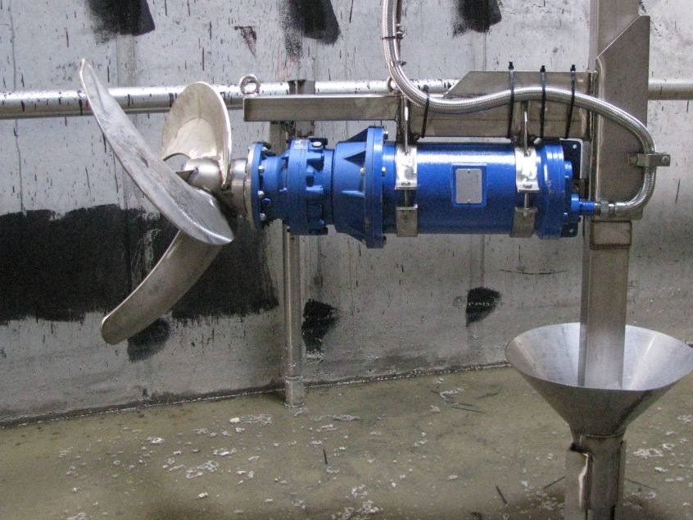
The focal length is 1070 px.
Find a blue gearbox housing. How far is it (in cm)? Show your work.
Location: (416, 188)
Edge pixels: (247, 184), (595, 205)
Apparent size = sqrt((595 - 247)^2 + (205 - 184)^2) = 349 px
Physical size: about 91.5 cm
Distance from the camera = focal length * physical size / apparent size = 1070 * 91.5 / 349 = 280.5 cm
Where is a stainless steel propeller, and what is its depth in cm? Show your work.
Location: (171, 194)
Edge pixels: (161, 315), (189, 86)
Apparent size = sqrt((189 - 161)^2 + (315 - 86)^2) = 231 px
Physical size: about 59.9 cm
Distance from the camera = focal length * physical size / apparent size = 1070 * 59.9 / 231 = 277.5 cm
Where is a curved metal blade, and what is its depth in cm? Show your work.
Location: (155, 170)
Edge pixels: (81, 62), (218, 244)
Apparent size = sqrt((218 - 81)^2 + (244 - 62)^2) = 228 px
Physical size: about 54.5 cm
Distance from the camera = focal length * physical size / apparent size = 1070 * 54.5 / 228 = 255.8 cm
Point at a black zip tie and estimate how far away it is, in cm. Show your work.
Location: (511, 98)
Edge pixels: (509, 139), (511, 61)
Apparent size = sqrt((511 - 509)^2 + (139 - 61)^2) = 78 px
Physical size: about 20.4 cm
Distance from the camera = focal length * physical size / apparent size = 1070 * 20.4 / 78 = 279.8 cm
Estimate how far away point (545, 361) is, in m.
2.999
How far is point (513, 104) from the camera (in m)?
2.857
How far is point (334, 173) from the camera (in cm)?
283.8
